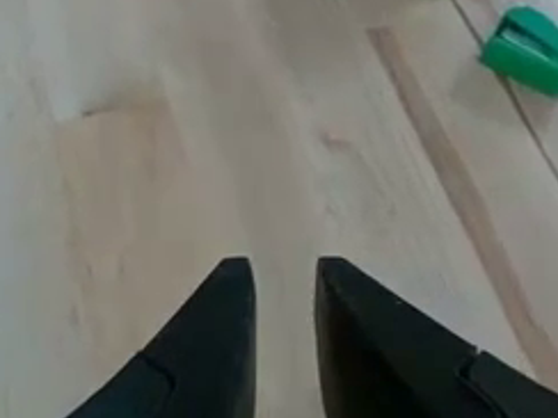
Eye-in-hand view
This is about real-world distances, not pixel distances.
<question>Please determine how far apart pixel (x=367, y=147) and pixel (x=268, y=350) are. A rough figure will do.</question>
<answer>9cm.</answer>
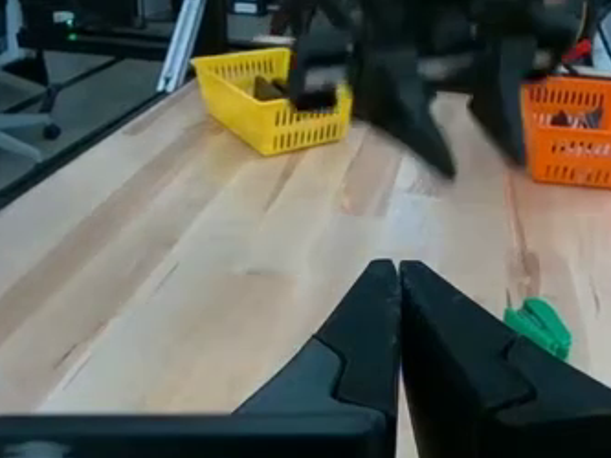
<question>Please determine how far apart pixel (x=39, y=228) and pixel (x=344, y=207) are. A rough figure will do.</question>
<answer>22cm.</answer>
